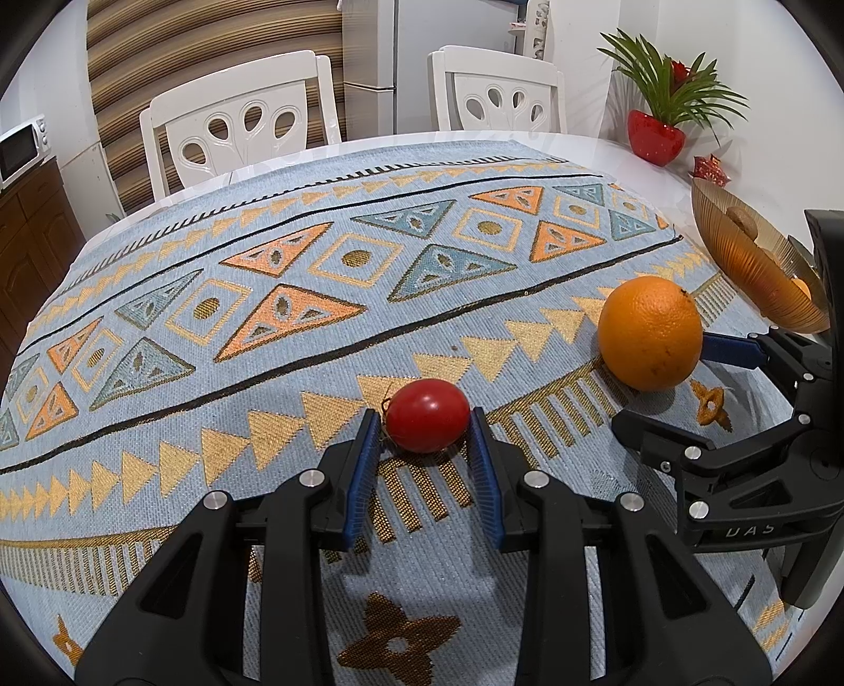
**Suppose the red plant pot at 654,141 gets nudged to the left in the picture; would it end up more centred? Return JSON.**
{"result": "yes"}

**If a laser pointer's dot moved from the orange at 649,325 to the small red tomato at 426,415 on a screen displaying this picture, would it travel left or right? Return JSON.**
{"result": "left"}

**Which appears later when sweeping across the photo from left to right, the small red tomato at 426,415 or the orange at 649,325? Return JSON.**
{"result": "the orange"}

